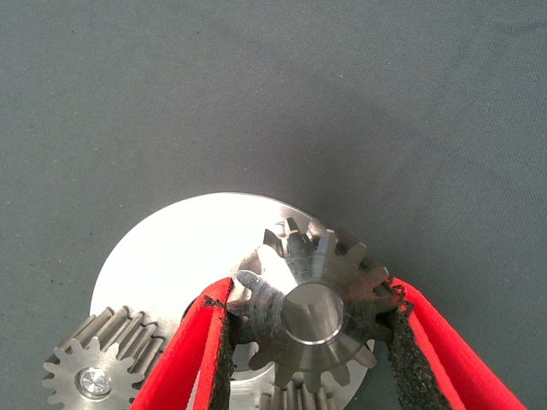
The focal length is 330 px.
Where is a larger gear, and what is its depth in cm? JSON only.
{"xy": [320, 292], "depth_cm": 7.6}
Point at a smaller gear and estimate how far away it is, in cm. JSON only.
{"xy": [99, 367], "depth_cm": 12.8}
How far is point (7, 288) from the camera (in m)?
0.15
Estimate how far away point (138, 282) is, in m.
0.15
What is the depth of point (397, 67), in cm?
14.7
